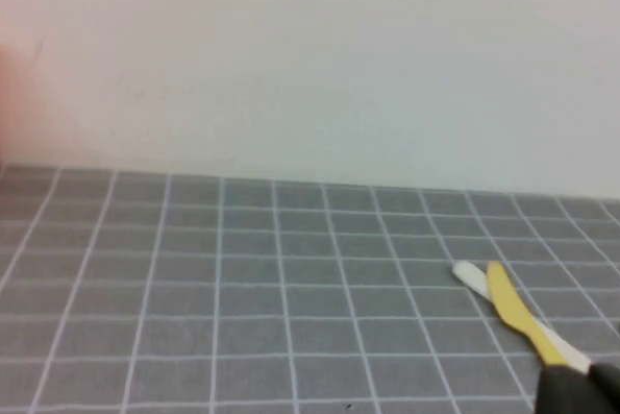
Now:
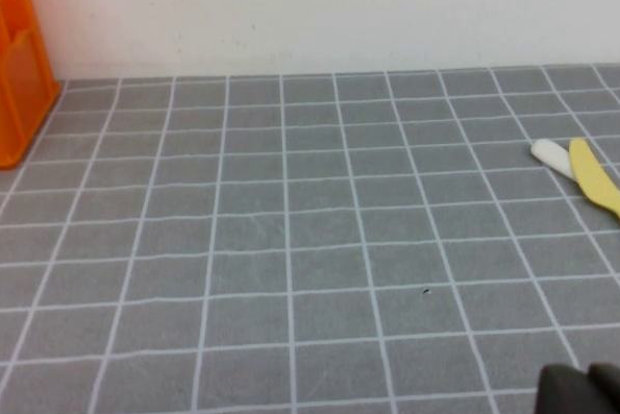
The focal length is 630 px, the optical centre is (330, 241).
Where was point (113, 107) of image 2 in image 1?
[48, 196]
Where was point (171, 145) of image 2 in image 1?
[104, 240]
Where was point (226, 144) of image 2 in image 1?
[161, 242]
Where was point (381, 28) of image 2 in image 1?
[320, 144]
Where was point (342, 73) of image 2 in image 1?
[281, 181]
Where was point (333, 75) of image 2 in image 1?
[273, 182]
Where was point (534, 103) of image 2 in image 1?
[457, 225]
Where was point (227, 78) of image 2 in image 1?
[169, 176]
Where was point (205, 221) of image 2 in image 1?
[131, 322]
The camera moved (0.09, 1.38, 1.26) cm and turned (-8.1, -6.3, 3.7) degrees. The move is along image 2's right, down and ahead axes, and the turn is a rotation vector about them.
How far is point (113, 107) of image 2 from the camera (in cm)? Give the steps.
Match in image 1: (48, 196)
Lens distortion: small
Corrected for the turn = (48, 196) rotated by (8.1, 6.3, -3.7) degrees = (118, 125)
Disparity in y = 125 − 107 = 18 px
Pixels from centre = 125 − 241 = -116 px
Depth = (focal length × move down − pixels from centre × move ahead) ÷ disparity = (630 × 1.38 − (-116) × 1.26) ÷ 18 = (869.4 − (-146.16)) ÷ 18 = 1015.56 ÷ 18 = 56.4 cm
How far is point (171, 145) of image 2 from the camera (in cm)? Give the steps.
Match in image 1: (104, 240)
Lens distortion: small
Corrected for the turn = (104, 240) rotated by (8.1, 6.3, -3.7) degrees = (176, 164)
Disparity in y = 164 − 145 = 19 px
Pixels from centre = 164 − 241 = -77 px
Depth = (focal length × move down − pixels from centre × move ahead) ÷ disparity = (630 × 1.38 − (-77) × 1.26) ÷ 19 = (869.4 − (-97.02)) ÷ 19 = 966.42 ÷ 19 = 50.9 cm
